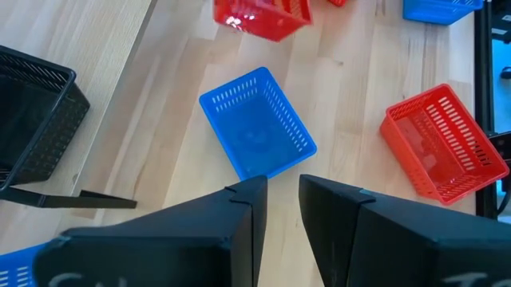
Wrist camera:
| tool-frame move to the black basket near (53,115) | 18.3 cm left / 0.6 cm up / 11.5 cm forward |
